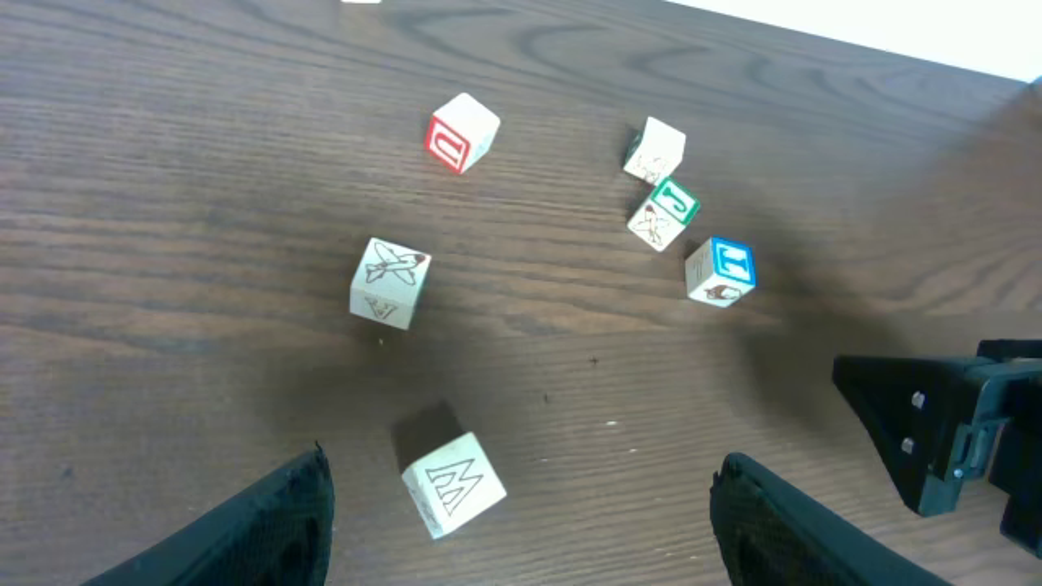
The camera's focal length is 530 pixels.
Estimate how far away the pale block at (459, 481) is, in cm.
20.6
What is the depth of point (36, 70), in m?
0.269
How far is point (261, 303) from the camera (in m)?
0.251
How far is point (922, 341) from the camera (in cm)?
40.1
